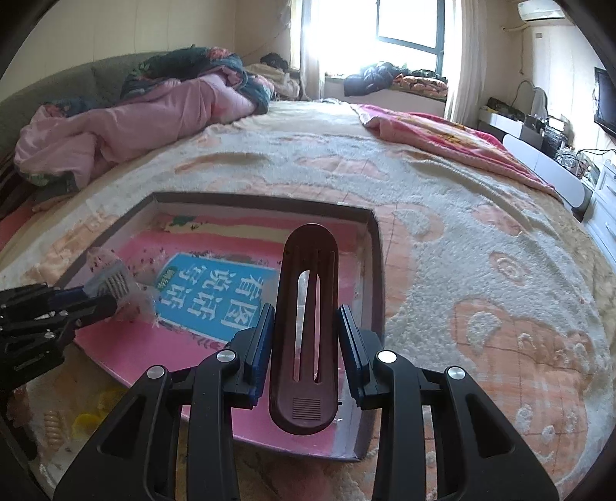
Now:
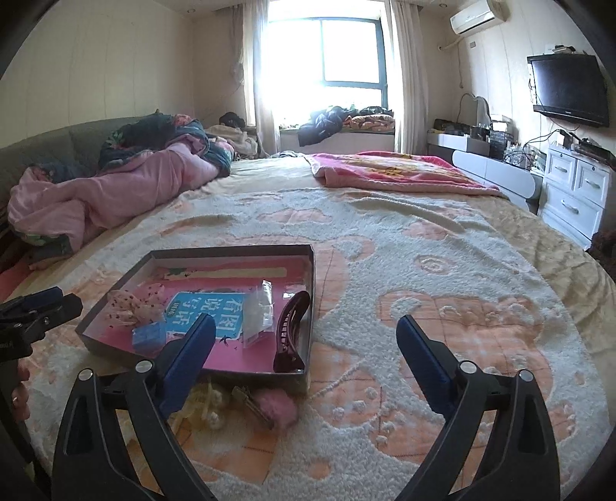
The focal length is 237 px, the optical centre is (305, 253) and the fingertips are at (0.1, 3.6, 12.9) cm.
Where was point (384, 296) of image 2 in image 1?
[460, 305]
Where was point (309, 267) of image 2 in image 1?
[367, 242]
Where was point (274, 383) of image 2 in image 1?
[309, 462]
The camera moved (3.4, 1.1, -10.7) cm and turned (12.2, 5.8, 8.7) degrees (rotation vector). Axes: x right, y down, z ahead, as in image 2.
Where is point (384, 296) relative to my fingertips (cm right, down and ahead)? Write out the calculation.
Same point in image 1: (460, 305)
Lens distortion: too large to triangulate
Depth ~ 29.6 cm
Right of the camera ~ 10.4 cm
Down from the camera ~ 5.7 cm
Offset = (right, down, depth) - fingertips = (10.4, 5.7, 29.6) - (0.1, 3.6, 12.9) = (10.3, 2.1, 16.7) cm
Would closing now pinch that exact spot? no
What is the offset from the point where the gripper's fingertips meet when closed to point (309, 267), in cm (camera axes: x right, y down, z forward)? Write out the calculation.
Same point in image 1: (367, 242)
Lens distortion: small
With the camera's turn undone = (367, 242) rotated by (-12.2, -5.8, -8.7) degrees = (344, 285)
Disparity in x = 344 - 309 = 35 px
Pixels from centre = 344 - 305 = 39 px
Depth = (focal length * move right - pixels from centre * move ahead) / disparity = (237 * 3.4 - 39 * (-10.7)) / 35 = (805.8 - (-417.3)) / 35 = 1223.1 / 35 = 34.9 cm
Right of the camera = (x - centre x) * depth / focal length = (309 - 305) * 34.9 / 237 = 0.6 cm
Down from the camera = (y - centre y) * depth / focal length = (267 - 253) * 34.9 / 237 = 2.1 cm
Offset = (right, down, depth) - fingertips = (0.6, 2.1, 34.9) - (0.1, 3.6, 12.9) = (0.5, -1.5, 22.0) cm
Would closing now pinch that exact spot? no
